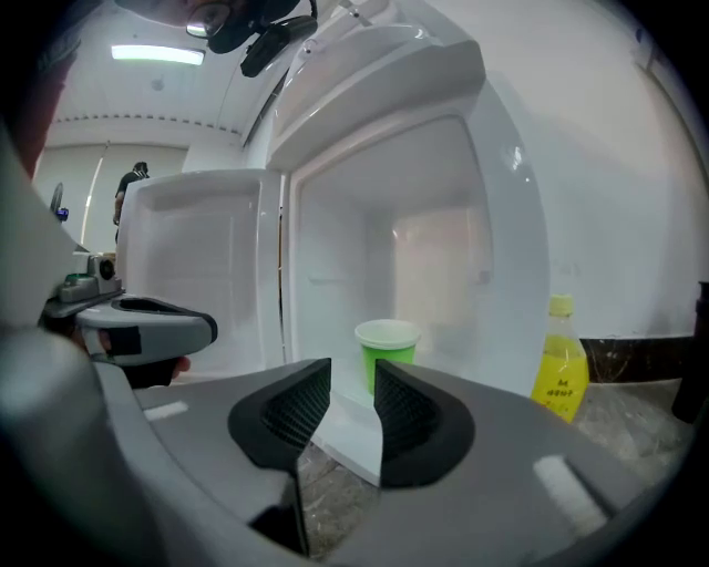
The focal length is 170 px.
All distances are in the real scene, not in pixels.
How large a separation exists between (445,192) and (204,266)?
0.401 metres

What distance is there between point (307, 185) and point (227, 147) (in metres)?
3.612

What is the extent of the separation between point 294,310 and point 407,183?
0.806ft

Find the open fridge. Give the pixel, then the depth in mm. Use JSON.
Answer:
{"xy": [442, 199], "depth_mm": 228}

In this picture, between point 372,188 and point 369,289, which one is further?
point 369,289

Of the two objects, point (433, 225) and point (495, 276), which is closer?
point (495, 276)

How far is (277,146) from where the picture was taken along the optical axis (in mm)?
183

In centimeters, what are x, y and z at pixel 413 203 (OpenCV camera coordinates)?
(10.8, -13.0, 25.8)

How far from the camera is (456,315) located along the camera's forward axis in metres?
0.227

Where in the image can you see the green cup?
[386,346]

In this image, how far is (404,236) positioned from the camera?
11.20 inches

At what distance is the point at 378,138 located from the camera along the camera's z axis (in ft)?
0.458

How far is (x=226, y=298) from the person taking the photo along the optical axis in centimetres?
23.7

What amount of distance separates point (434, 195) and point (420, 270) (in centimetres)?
12.4

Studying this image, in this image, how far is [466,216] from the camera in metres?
0.213

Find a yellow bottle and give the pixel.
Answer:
(563, 360)

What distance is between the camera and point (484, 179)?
0.084 m

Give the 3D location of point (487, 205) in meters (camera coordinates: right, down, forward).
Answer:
(0.090, -0.049, 0.086)

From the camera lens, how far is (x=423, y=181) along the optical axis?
199 millimetres
